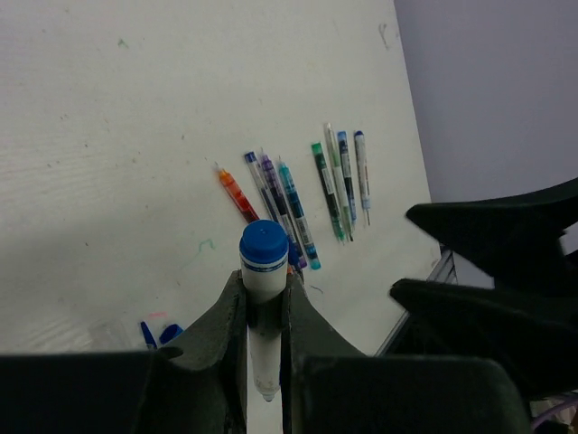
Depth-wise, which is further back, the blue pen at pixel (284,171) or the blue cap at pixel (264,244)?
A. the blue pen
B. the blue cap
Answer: A
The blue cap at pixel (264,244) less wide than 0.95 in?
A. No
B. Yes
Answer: B
